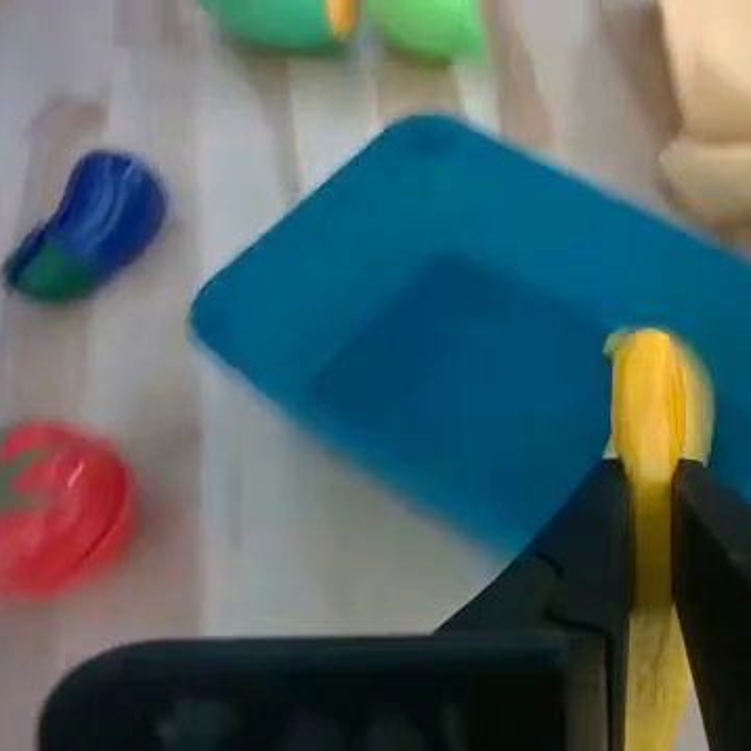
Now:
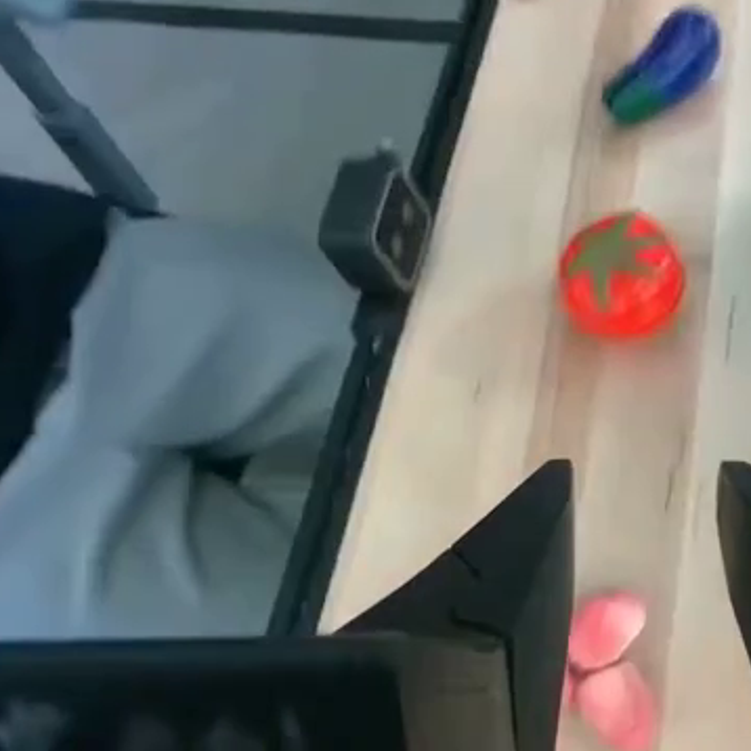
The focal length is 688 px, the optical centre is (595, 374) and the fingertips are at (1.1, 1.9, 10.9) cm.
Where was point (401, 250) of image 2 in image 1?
out of view
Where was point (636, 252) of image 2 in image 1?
[17, 479]
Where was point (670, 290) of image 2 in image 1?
[100, 504]
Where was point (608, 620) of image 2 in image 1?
out of view
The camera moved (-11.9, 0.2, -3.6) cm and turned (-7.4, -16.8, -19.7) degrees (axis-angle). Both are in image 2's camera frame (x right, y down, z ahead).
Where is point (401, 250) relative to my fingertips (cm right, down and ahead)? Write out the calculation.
Match in image 1: out of view, so can't triangulate
Estimated depth ≈ 30.7 cm
Right of the camera = (x - centre x) × depth / focal length = (401 - 595) × 30.7 / 688 = -8.7 cm
Down from the camera = (y - centre y) × depth / focal length = (250 - 374) × 30.7 / 688 = -5.5 cm
Offset = (right, down, depth) - fingertips = (-8.7, -5.5, 30.7) - (1.1, 1.9, 10.9) = (-9.8, -7.4, 19.8) cm
Between the fingers? no
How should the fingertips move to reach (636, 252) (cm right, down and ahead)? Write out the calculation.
Match in image 1: (17, 479)
Lens distortion: small
Corrected for the turn = (17, 479) rotated by (7.4, 16.8, 19.7) degrees = (308, 244)
Disparity in x = 308 - 636 = -328 px
Pixels from centre = 308 - 595 = -287 px
Depth = (focal length × move right - pixels from centre × move ahead) / disparity = (688 × (-11.9) - (-287) × (-3.6)) / (-328) = (-8187.2 - 1033.2) / (-328) = -9220.4 / (-328) = 28.1 cm
Right of the camera = (x - centre x) × depth / focal length = (636 - 595) × 28.1 / 688 = 1.7 cm
Down from the camera = (y - centre y) × depth / focal length = (252 - 374) × 28.1 / 688 = -5.0 cm
Offset = (right, down, depth) - fingertips = (1.7, -5.0, 28.1) - (1.1, 1.9, 10.9) = (0.6, -6.9, 17.2) cm
Between the fingers? no
